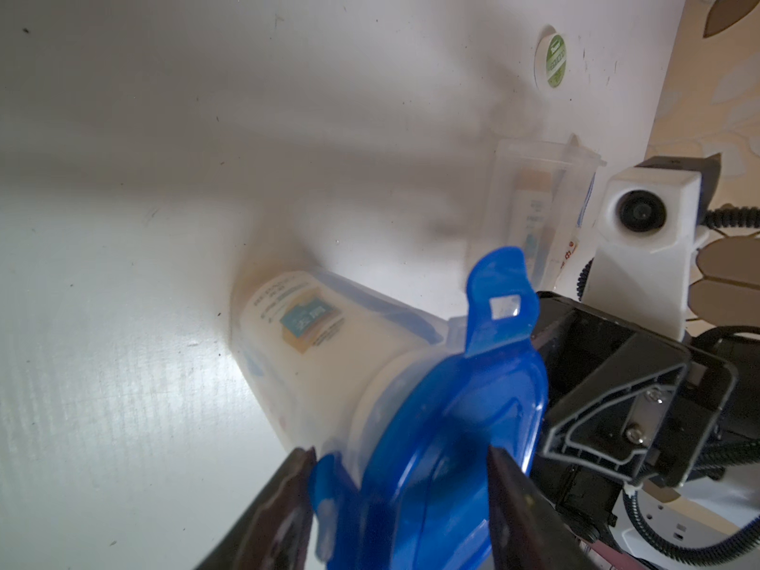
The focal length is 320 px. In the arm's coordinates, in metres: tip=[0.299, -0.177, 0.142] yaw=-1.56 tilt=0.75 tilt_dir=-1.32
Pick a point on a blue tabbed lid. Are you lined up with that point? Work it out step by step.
Blue tabbed lid: at (414, 521)
Going straight down, the gripper lands at: (398, 463)
Offset right in the picture ≈ -0.007 m, after correcting for the viewing angle (in raw pixels, the point is right of the landing spot)
Offset up in the picture ≈ -0.004 m
Picture right, in the arm's axes = (cos(yaw), sin(yaw)) = (cos(-1.56), sin(-1.56)) = (0.011, -1.000)
Picture up, in the arm's axes = (-sin(yaw), cos(yaw)) = (1.000, 0.011)
Move = offset right × picture right + offset up × picture up = -0.007 × (0.011, -1.000) + (-0.004) × (1.000, 0.011) = (-0.004, 0.007) m
New position = tip + move = (0.299, -0.177) + (-0.004, 0.007) = (0.295, -0.170) m
Length of the move = √((-0.004)² + 0.007²) = 0.008 m
Lined up (within 0.02 m)? 0.008 < 0.02, so yes
